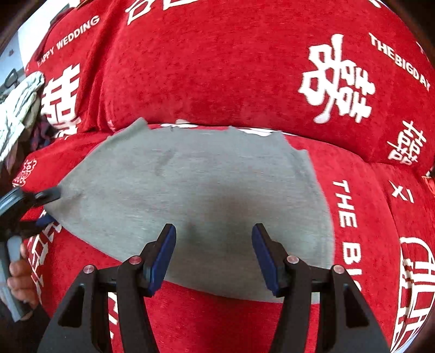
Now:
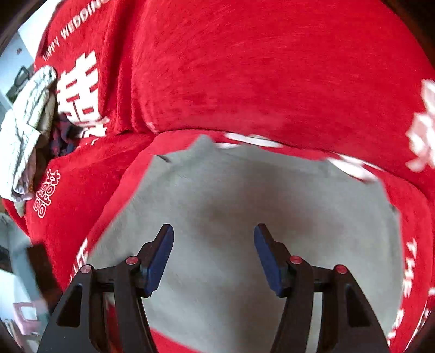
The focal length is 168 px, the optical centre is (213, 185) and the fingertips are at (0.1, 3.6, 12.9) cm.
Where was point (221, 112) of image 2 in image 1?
[154, 103]
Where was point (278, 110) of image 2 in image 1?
[188, 94]
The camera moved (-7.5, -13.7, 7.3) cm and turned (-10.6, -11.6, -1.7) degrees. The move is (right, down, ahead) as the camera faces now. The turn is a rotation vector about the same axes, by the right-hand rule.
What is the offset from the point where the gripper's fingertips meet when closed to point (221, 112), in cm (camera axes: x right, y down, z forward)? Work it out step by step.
In image 1: (154, 103)
Lens distortion: too large to triangulate
Estimated depth ~ 24.0 cm
Right of the camera ~ 1.3 cm
Down from the camera ~ -11.2 cm
Offset = (right, down, depth) - fingertips = (1.3, -11.2, 24.0) - (0.1, 3.6, 12.9) = (1.2, -14.8, 11.1) cm
Would closing now pinch that exact spot? no
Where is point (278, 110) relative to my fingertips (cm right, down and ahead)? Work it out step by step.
In image 1: (188, 94)
Lens distortion: too large to triangulate
Estimated depth ~ 19.8 cm
Right of the camera ~ 8.8 cm
Down from the camera ~ -10.1 cm
Offset = (right, down, depth) - fingertips = (8.8, -10.1, 19.8) - (0.1, 3.6, 12.9) = (8.7, -13.7, 6.9) cm
Would closing now pinch that exact spot? no
